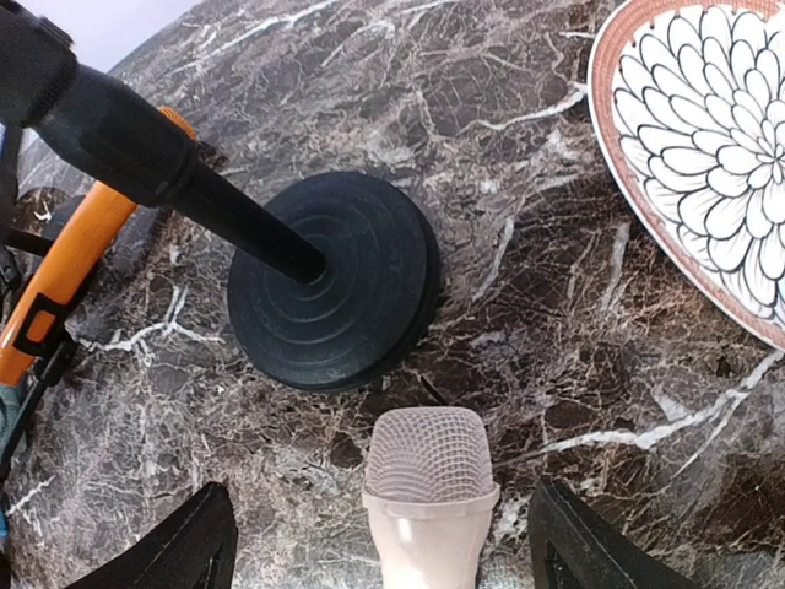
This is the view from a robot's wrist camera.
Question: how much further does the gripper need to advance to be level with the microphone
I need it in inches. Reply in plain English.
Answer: Measured along the approach axis, the fingertips are short of the microphone by 0.8 in.

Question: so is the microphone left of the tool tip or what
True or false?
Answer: False

